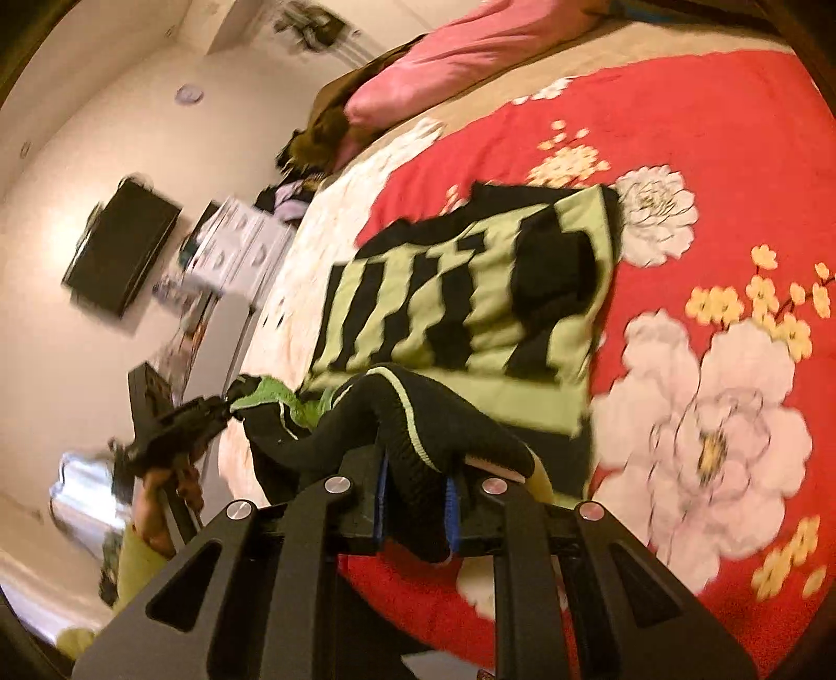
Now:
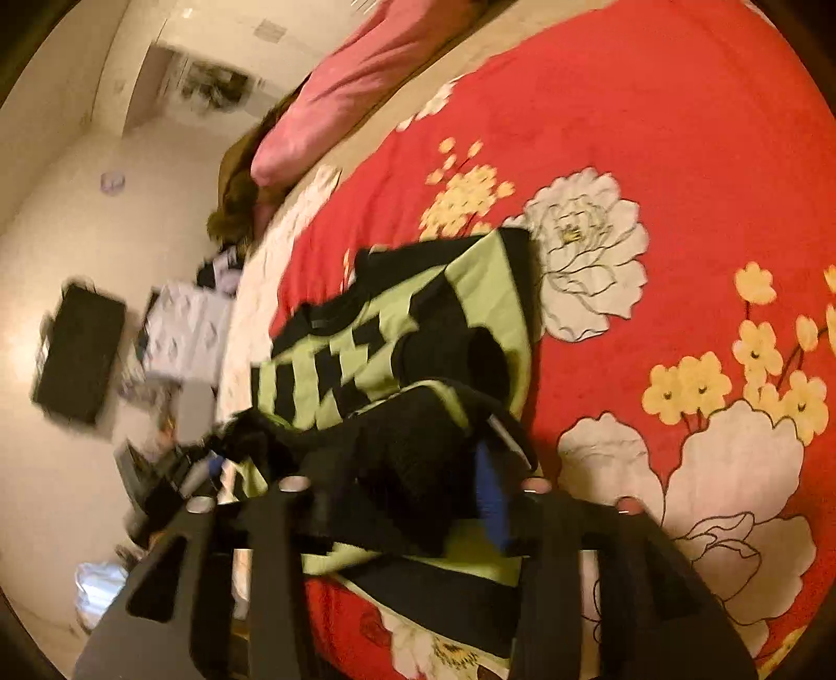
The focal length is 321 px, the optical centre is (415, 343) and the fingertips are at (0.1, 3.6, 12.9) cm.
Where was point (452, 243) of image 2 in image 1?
[557, 191]
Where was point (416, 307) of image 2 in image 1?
[527, 225]
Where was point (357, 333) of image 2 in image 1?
[462, 242]
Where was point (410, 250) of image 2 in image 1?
[522, 189]
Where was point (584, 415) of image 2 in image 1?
[645, 310]
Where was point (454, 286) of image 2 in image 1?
[559, 216]
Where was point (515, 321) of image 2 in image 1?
[604, 245]
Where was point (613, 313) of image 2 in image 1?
[669, 254]
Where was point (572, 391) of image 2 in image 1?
[638, 294]
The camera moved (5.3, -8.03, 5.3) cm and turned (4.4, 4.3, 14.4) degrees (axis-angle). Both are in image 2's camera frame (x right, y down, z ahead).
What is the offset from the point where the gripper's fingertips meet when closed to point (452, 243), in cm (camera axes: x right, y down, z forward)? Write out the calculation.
Same point in image 1: (557, 191)
Lens distortion: too large to triangulate
Depth ≈ 23.3 cm
Right of the camera ≈ 2.8 cm
Down from the camera ≈ -7.6 cm
Offset = (right, down, depth) − fingertips = (2.8, -7.6, 23.3) − (0.1, 3.6, 12.9) = (2.7, -11.2, 10.4) cm
If I closed now, would that point be between the fingertips? no
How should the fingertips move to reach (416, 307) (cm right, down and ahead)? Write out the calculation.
Same point in image 1: (527, 225)
Lens distortion: too large to triangulate
Depth ≈ 23.4 cm
Right of the camera = (x − centre x) × depth / focal length = (416 − 415) × 23.4 / 321 = 0.1 cm
Down from the camera = (y − centre y) × depth / focal length = (307 − 343) × 23.4 / 321 = -2.6 cm
Offset = (right, down, depth) − fingertips = (0.1, -2.6, 23.4) − (0.1, 3.6, 12.9) = (0.0, -6.2, 10.5) cm
If I closed now, would that point be between the fingertips? no
